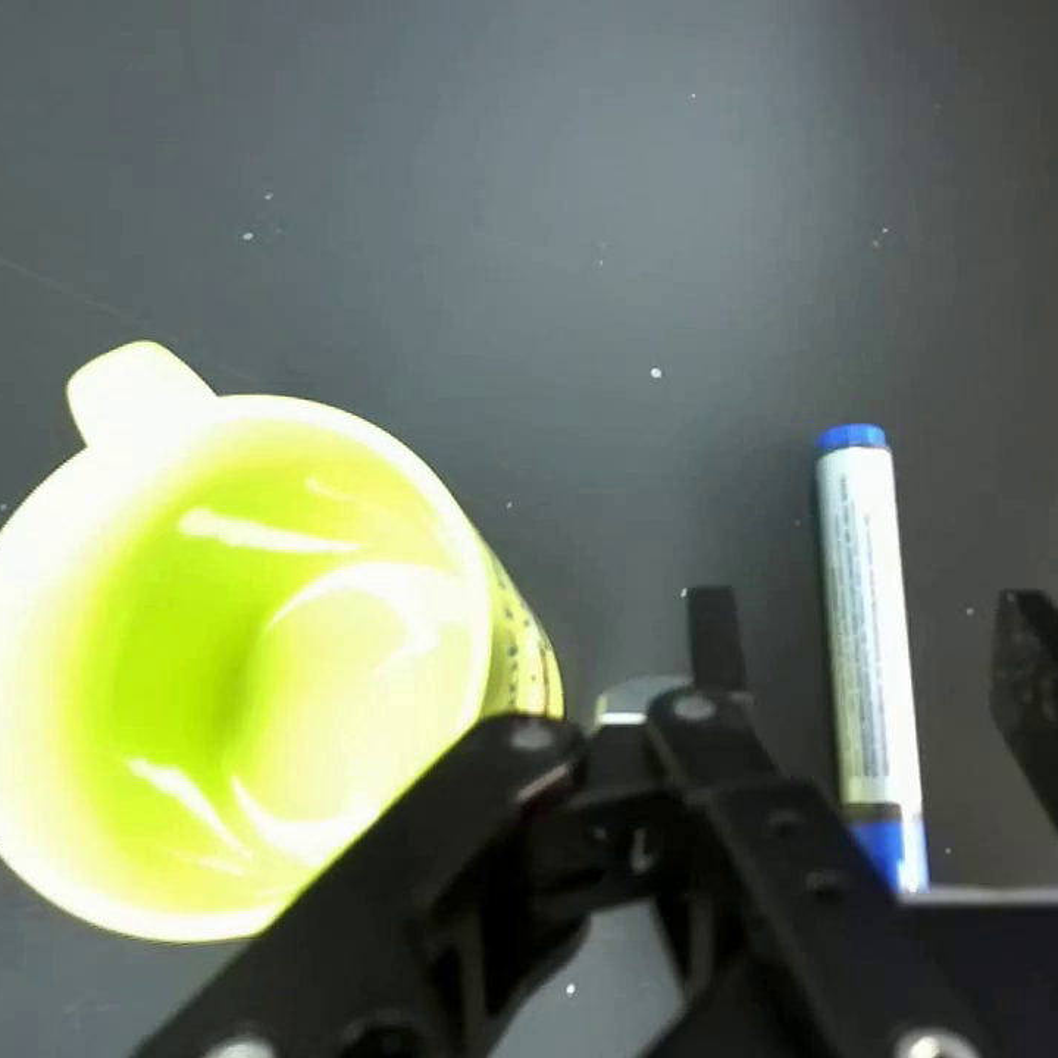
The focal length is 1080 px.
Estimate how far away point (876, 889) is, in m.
0.09
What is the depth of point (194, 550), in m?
0.22
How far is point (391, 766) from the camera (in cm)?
25.3
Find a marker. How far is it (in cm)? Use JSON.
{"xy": [872, 654], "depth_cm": 25.7}
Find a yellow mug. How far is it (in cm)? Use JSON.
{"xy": [218, 663], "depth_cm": 24.9}
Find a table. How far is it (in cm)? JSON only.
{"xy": [614, 193], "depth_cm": 29.8}
